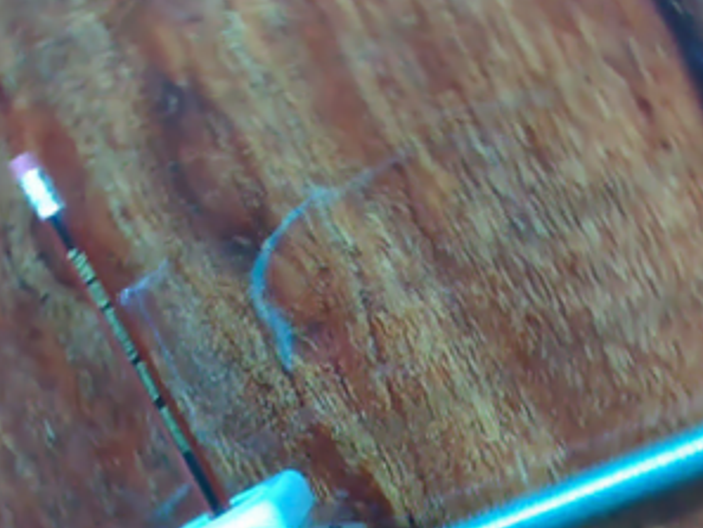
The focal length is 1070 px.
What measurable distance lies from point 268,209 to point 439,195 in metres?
0.057

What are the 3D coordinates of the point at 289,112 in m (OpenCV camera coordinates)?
(-0.020, -0.050, 0.354)

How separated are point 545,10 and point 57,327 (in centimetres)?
19.5

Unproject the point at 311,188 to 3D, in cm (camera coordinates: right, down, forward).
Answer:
(-1.3, -2.5, 35.5)

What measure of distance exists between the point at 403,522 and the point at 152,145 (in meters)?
0.153

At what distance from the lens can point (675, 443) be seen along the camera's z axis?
0.332 m

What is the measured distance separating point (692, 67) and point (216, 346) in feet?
0.592

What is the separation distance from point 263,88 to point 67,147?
70 millimetres

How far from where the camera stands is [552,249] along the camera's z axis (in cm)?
34.9

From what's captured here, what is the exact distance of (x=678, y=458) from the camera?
0.331 metres

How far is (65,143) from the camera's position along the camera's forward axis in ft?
1.191

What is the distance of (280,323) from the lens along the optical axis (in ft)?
1.183

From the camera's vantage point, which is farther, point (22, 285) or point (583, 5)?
point (22, 285)

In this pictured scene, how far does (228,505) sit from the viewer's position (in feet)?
1.191

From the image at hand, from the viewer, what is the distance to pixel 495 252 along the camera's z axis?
351 mm

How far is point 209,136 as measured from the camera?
35.8cm

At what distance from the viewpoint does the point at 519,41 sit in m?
0.343

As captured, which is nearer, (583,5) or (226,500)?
(583,5)

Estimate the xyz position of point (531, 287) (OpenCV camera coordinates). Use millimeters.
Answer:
(59, 8, 351)

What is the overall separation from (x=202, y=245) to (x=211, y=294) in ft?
0.056
